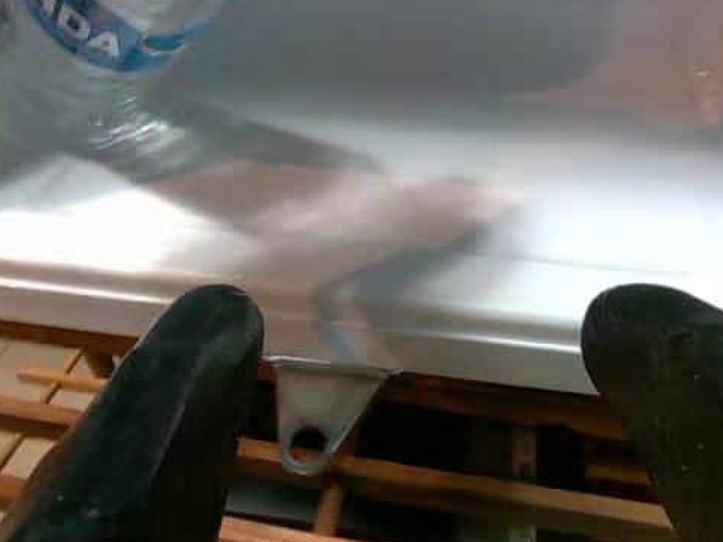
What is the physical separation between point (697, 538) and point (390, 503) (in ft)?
0.459

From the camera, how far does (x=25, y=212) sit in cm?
24.7

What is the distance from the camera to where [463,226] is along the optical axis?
0.227 metres

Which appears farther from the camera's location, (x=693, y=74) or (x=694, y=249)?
(x=693, y=74)

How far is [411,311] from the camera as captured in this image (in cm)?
20.3

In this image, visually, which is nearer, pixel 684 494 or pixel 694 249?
pixel 684 494

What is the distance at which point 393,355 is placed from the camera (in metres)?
0.210

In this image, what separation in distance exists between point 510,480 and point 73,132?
0.789 feet

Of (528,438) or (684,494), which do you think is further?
(528,438)

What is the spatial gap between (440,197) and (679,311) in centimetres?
16.7

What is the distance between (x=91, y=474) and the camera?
0.058 meters

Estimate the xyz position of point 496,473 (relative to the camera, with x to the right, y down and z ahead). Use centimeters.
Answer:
(4.7, 7.0, 21.2)

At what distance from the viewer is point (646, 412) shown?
0.272ft

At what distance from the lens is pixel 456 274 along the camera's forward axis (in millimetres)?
208

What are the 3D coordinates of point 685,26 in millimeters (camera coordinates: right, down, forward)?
(165, -124, 303)

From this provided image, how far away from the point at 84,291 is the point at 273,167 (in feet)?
0.296

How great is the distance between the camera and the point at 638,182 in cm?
24.2

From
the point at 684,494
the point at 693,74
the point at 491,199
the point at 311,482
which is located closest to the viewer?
the point at 684,494

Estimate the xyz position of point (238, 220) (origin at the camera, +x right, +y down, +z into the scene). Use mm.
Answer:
(-47, -19, 237)

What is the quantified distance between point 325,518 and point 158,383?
13.9 cm

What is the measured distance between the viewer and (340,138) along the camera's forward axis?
28.0 centimetres

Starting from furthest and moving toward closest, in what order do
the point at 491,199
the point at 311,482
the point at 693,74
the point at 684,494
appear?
the point at 693,74 → the point at 491,199 → the point at 311,482 → the point at 684,494

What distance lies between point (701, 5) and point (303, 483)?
0.954 ft
